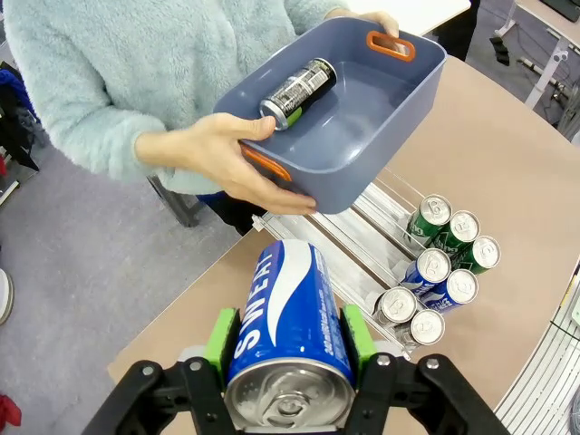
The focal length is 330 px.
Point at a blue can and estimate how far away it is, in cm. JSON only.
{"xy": [287, 304], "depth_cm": 13.1}
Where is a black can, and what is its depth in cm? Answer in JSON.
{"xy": [299, 88], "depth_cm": 44.0}
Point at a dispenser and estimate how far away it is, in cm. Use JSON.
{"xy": [358, 243], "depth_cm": 60.5}
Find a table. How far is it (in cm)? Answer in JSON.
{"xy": [517, 154], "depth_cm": 65.4}
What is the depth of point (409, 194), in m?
0.64
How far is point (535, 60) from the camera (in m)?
2.02
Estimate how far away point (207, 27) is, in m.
0.42
